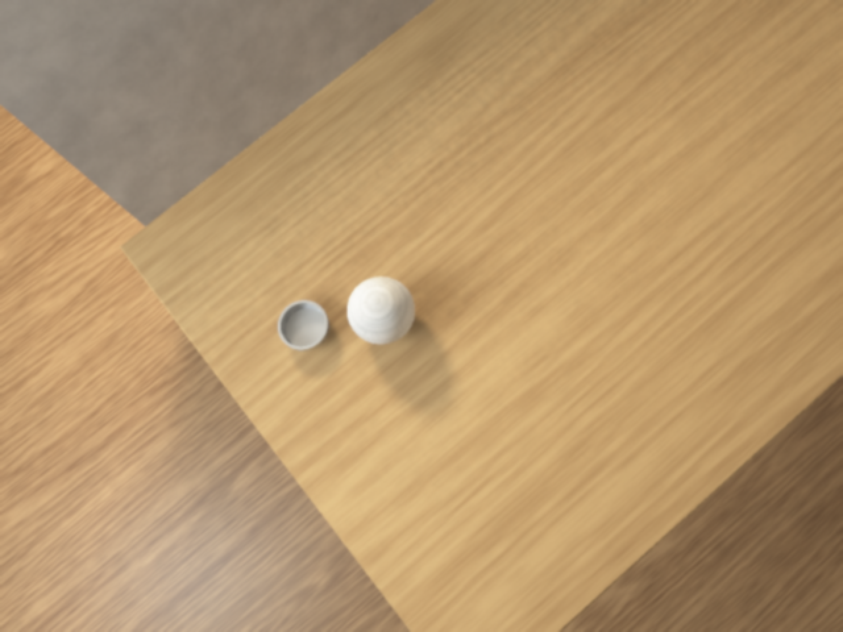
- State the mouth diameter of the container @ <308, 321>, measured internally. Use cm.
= 4.6
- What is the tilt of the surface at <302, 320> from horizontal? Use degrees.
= 0
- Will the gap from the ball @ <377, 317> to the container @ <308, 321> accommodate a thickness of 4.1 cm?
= No.
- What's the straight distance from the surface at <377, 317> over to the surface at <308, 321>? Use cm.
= 10.0
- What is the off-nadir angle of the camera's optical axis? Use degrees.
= 16
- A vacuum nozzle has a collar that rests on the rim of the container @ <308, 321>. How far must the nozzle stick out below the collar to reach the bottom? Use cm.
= 1.6
